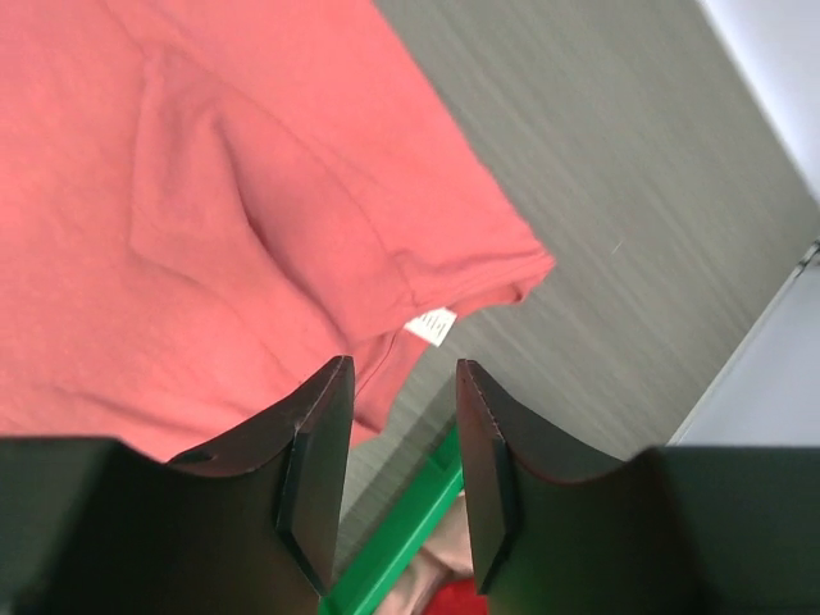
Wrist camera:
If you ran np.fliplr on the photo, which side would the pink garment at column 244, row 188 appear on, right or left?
right
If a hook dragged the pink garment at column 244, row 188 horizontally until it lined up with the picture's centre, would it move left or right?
right
